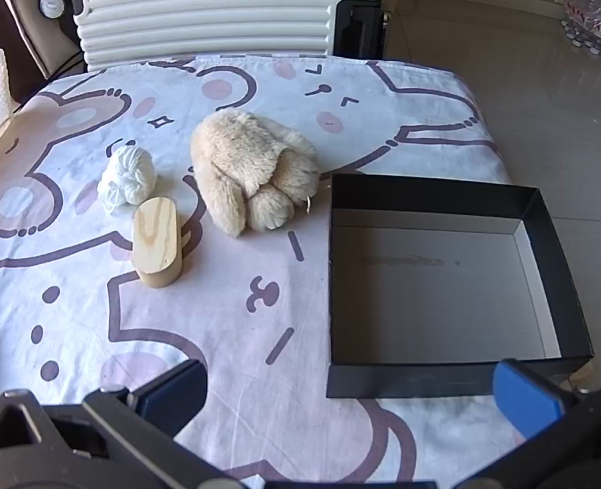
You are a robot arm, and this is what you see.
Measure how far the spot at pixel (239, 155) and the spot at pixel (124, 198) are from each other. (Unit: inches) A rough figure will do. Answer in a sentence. Going straight from the spot at pixel (239, 155) to the spot at pixel (124, 198) covers 6 inches.
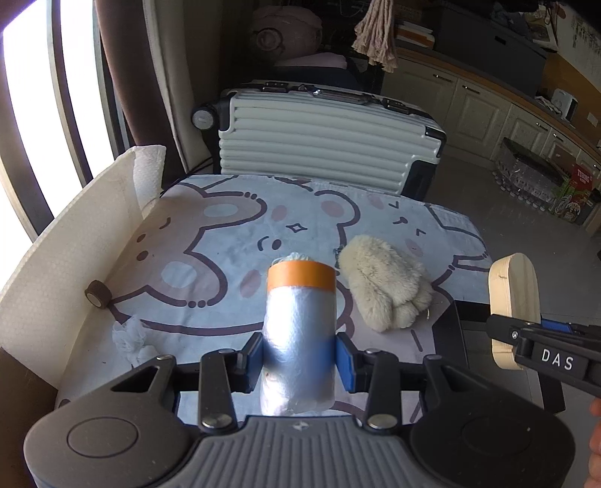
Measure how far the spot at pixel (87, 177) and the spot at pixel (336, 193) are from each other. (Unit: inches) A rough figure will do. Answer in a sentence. Going straight from the spot at pixel (87, 177) to the spot at pixel (336, 193) covers 21 inches.
